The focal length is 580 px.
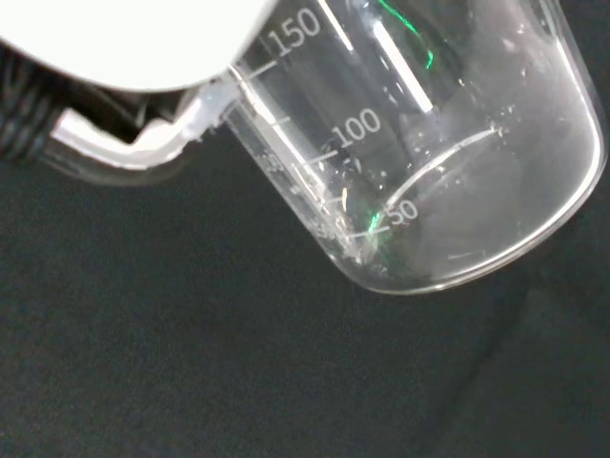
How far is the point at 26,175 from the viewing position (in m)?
0.218

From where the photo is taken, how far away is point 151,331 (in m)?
0.235

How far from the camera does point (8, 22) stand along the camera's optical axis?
109 mm

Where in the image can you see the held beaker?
(428, 172)

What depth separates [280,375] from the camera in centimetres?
25.5

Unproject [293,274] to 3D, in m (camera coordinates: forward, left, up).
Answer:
(0.256, 0.007, -0.020)

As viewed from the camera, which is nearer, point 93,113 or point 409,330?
point 93,113

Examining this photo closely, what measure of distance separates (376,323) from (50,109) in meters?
0.184

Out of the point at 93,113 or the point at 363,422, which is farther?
the point at 363,422

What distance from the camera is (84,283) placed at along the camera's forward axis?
226mm

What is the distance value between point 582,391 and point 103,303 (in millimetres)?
250

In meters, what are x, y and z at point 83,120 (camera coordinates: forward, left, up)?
(0.128, 0.049, 0.024)

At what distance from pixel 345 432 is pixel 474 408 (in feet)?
0.230

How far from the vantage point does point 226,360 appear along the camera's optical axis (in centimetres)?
24.6

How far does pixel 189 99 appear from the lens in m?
0.138

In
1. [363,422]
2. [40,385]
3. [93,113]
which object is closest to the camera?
[93,113]

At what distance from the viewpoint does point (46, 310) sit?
0.726 ft

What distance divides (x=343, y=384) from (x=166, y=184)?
4.67 inches
